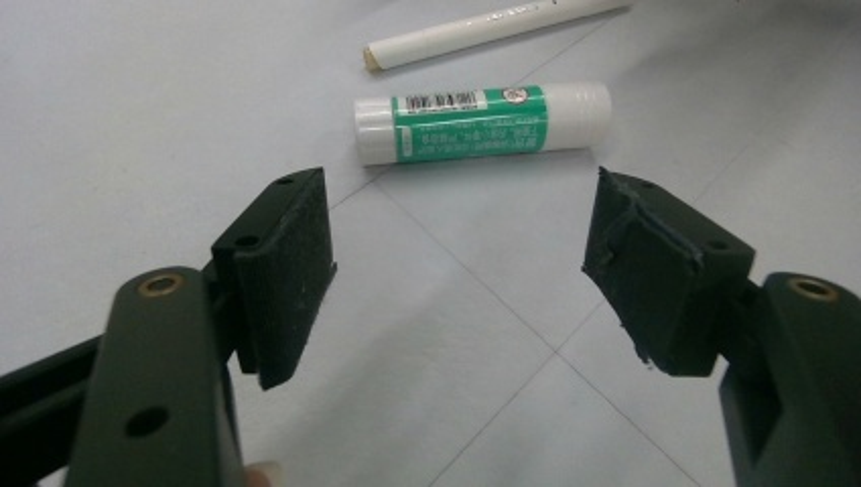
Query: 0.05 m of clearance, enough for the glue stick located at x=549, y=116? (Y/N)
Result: Y
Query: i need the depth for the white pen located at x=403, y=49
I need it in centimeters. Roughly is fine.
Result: That's 20 cm.
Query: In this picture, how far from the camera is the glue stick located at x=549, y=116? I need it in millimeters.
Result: Roughly 162 mm.
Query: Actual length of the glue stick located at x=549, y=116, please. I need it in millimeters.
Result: around 95 mm
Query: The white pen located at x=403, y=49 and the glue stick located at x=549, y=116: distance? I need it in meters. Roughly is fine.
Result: ~0.08 m
